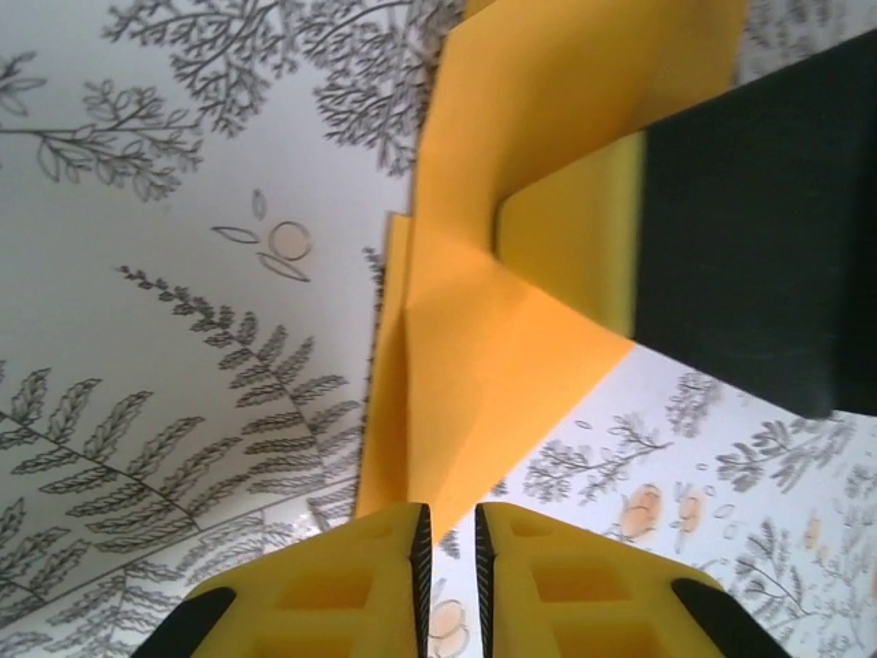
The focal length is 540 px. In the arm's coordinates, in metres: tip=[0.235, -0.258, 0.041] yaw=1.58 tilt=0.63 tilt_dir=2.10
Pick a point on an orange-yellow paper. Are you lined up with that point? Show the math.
Orange-yellow paper: at (543, 81)
Spot straight below the gripper: (382, 469)
Gap right in the image ≈ 0.042 m
Gap up in the image ≈ 0.086 m
Image right, in the arm's axes = (cos(yaw), sin(yaw)) = (cos(1.58), sin(1.58)) = (-0.009, 1.000)
Image up, in the arm's axes = (-sin(yaw), cos(yaw)) = (-1.000, -0.009)
Move = gap right × image right + gap up × image up = 0.042 × (-0.009, 1.000) + 0.086 × (-1.000, -0.009) = (-0.086, 0.041) m
Goal = tip + move = (0.235, -0.258) + (-0.086, 0.041) = (0.149, -0.217) m
Distance to move = √((-0.086)² + 0.041²) = 0.095 m
Lined up (within 0.02 m)? 0.095 ≥ 0.02, so no
